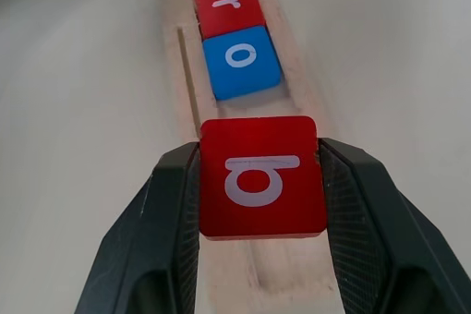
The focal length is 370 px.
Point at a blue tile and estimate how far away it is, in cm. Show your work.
Pixel: (241, 60)
Edge pixels: (208, 71), (274, 53)
Span in the image = √((274 − 208)² + (71 − 53)²) = 68 px
Physical span ≈ 3.2 cm
Depth = focal length × physical span / span in the image = 370 × 3.2 / 68 = 17.4 cm
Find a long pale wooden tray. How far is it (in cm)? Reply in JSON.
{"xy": [256, 275], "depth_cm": 13.9}
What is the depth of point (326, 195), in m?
0.09
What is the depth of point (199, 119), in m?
0.17
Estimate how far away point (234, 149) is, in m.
0.10
